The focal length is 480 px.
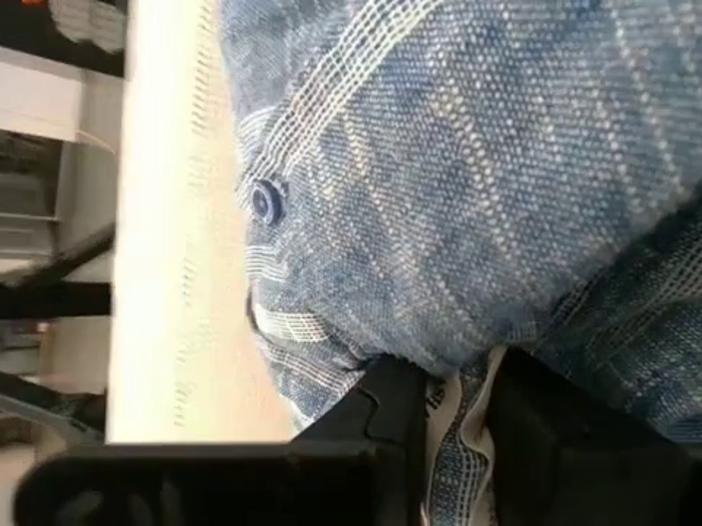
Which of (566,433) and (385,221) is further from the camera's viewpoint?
(385,221)

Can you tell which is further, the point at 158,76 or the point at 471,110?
the point at 158,76

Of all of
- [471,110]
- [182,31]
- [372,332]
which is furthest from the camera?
[182,31]

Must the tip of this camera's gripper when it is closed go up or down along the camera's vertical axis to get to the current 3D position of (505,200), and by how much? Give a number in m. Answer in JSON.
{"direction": "up", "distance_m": 0.028}

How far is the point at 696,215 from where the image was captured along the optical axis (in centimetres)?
6.5

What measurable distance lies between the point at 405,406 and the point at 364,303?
2.3 cm

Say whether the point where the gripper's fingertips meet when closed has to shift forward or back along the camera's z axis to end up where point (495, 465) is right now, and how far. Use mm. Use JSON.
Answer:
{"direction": "back", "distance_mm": 26}

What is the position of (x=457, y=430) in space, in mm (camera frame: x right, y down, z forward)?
(19, 30, 84)

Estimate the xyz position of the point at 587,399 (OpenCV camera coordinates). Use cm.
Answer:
(3.5, 2.0, 6.6)

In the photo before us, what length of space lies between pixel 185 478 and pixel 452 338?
0.050 meters

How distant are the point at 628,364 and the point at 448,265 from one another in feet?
0.126

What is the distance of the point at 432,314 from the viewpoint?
0.254ft

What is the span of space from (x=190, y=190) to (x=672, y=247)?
183 mm

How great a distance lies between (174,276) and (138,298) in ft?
0.059

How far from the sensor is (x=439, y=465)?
8.5cm

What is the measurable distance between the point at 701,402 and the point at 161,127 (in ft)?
0.674

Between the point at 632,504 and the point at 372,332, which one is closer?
the point at 632,504

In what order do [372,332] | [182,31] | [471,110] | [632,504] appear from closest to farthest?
[632,504] → [471,110] → [372,332] → [182,31]

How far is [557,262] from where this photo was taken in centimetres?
6.5

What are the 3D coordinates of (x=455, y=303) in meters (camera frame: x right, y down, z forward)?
(0.017, 0.006, 0.075)

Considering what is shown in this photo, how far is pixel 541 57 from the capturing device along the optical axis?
0.200 feet

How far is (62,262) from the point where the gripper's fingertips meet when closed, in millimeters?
586

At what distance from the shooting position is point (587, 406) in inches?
2.54

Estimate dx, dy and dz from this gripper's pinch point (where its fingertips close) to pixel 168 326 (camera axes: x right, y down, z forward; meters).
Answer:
(-0.100, 0.008, 0.107)

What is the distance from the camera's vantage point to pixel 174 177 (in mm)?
207

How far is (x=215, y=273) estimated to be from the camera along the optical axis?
21.3cm

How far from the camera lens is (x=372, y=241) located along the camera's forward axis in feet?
0.265
